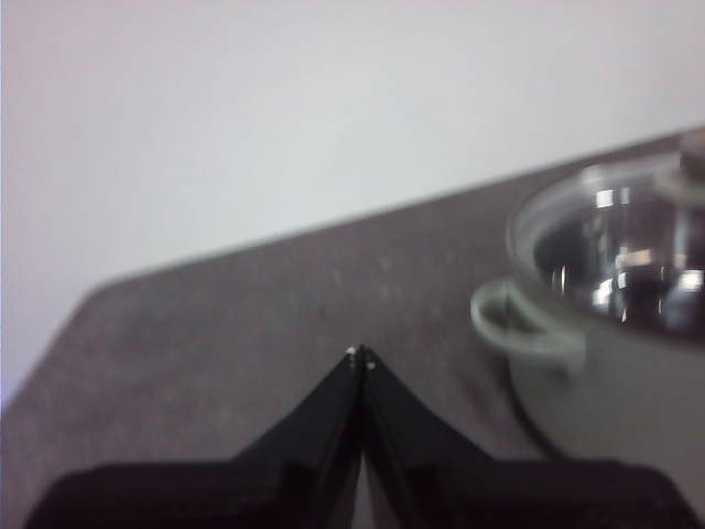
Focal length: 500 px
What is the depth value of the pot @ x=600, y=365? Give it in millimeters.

244

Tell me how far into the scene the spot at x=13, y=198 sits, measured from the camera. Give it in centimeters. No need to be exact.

69

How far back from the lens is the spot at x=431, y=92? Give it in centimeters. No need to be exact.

75

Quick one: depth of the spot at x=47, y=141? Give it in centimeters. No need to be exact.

68

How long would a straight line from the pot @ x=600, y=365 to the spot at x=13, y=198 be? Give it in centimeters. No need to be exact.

76

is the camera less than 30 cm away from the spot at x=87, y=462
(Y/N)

N

